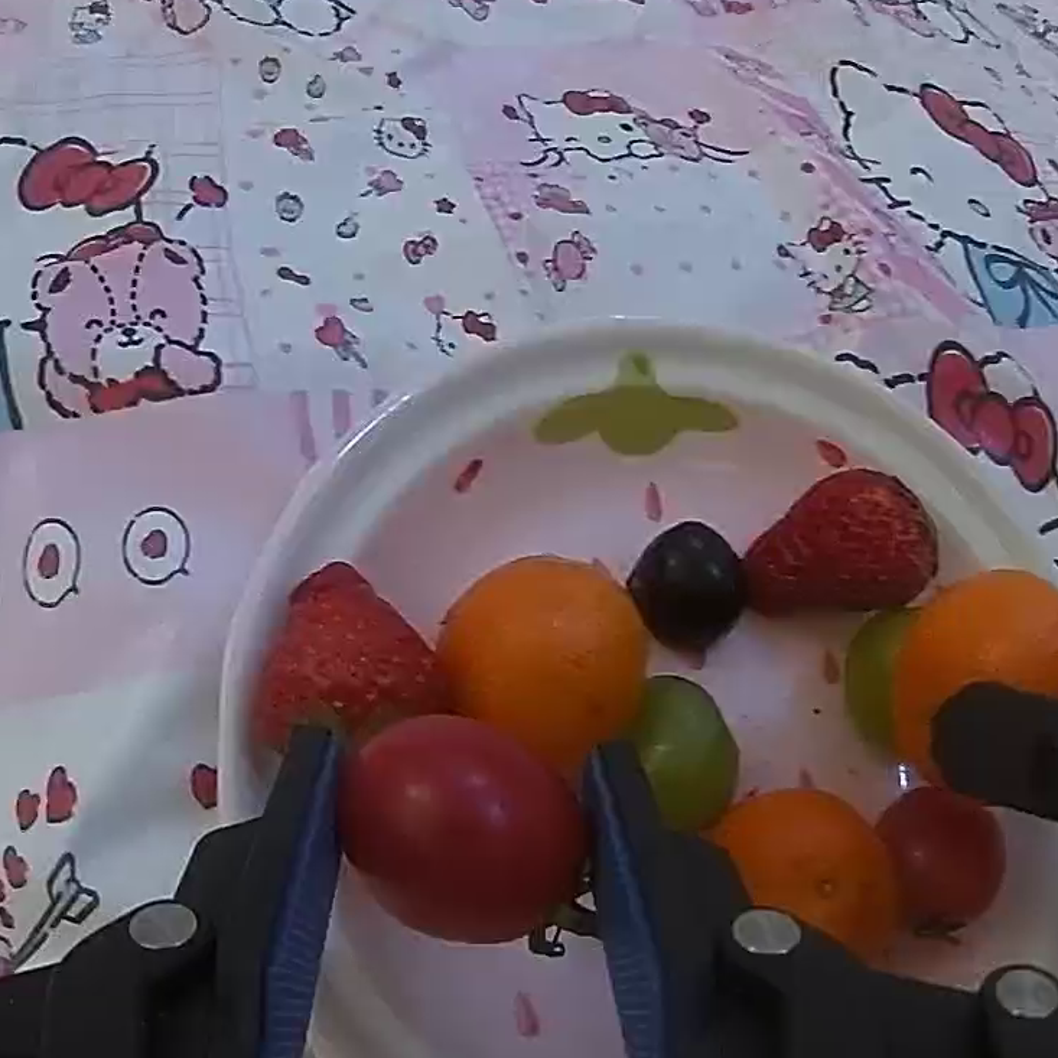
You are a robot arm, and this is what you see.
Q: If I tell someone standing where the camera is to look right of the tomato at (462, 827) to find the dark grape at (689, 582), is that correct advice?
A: Yes
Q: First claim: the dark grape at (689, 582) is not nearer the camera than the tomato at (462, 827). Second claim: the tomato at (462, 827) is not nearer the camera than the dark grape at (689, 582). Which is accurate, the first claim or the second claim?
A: The first claim
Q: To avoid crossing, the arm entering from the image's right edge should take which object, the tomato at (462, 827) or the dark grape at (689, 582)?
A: The dark grape
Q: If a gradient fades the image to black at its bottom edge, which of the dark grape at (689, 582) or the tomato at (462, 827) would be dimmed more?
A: The tomato
